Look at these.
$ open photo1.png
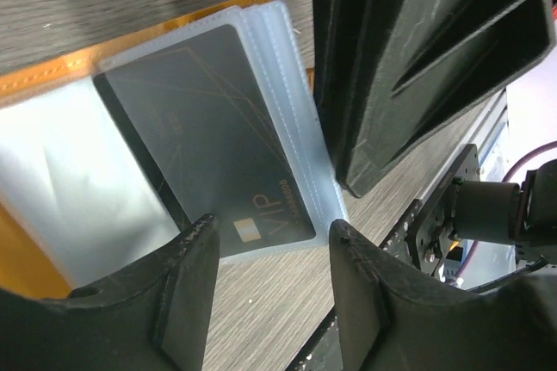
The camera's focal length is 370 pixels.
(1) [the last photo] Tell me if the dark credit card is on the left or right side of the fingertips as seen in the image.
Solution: left
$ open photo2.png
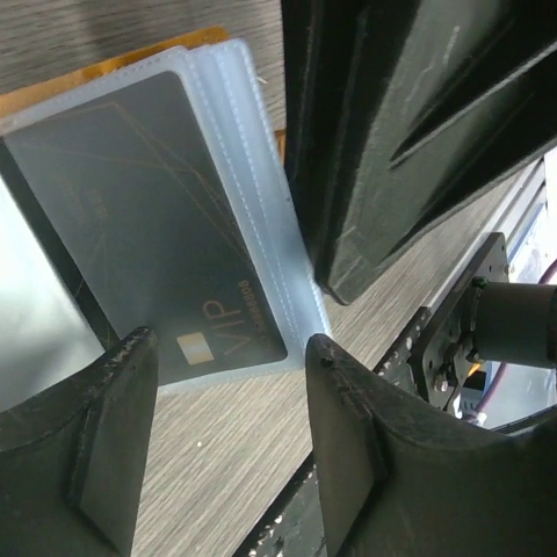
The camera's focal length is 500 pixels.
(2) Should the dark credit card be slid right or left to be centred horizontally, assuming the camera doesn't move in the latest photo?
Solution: right
